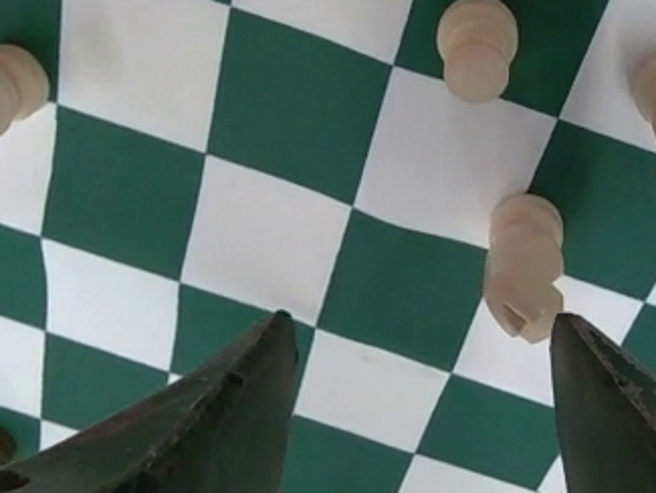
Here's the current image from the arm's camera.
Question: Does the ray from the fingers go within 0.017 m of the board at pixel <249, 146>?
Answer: no

